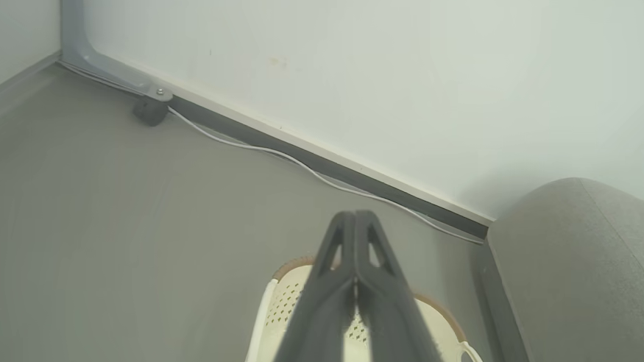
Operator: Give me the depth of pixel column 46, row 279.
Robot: 50.8 cm
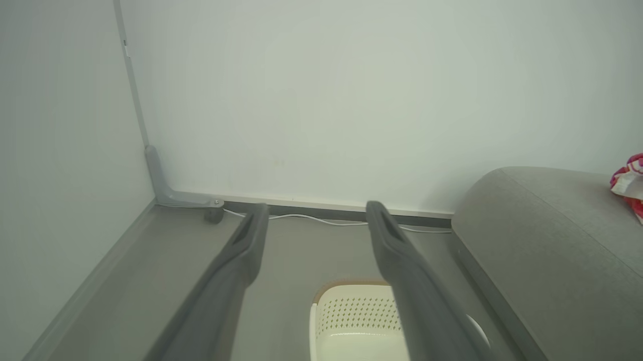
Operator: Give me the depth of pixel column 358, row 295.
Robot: 51.8 cm
